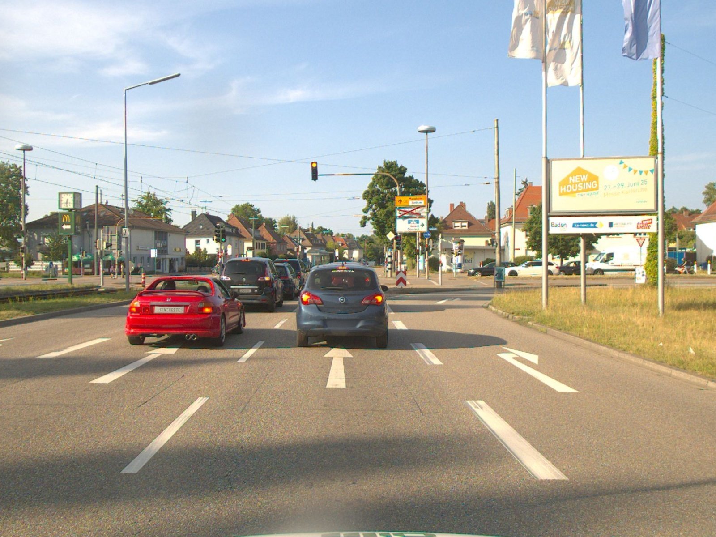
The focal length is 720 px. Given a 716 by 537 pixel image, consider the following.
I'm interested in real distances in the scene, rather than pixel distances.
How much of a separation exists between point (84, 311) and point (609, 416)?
56.9 ft

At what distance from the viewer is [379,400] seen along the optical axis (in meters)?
8.12

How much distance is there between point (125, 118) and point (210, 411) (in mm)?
25415

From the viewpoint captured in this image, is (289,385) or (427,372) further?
(427,372)

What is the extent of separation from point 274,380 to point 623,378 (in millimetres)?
4795

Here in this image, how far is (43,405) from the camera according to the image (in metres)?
7.45

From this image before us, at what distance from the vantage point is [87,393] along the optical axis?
816 cm

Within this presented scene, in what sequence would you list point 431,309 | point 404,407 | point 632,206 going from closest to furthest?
point 404,407
point 632,206
point 431,309

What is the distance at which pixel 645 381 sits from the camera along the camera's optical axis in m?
9.83

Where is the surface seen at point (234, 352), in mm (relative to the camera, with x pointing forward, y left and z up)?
(12049, 2064, -1349)

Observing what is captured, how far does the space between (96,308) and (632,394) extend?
17434 millimetres

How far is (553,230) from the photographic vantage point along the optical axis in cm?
2133

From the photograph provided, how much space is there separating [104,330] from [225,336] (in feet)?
13.1

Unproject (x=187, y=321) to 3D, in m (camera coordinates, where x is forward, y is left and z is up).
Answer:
(12.33, 2.93, -0.87)

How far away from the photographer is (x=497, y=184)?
44.7m

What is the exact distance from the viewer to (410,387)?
9.08 meters

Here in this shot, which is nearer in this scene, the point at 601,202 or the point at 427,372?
the point at 427,372

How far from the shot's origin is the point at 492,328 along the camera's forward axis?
17.6 metres

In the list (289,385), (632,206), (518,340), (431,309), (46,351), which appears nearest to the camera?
(289,385)

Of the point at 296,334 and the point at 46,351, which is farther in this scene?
the point at 296,334

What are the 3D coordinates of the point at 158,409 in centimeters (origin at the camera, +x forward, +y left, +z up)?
(732, 204, -137)

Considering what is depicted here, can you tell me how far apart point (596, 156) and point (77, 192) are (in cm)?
3276

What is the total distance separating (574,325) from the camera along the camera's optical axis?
1691cm
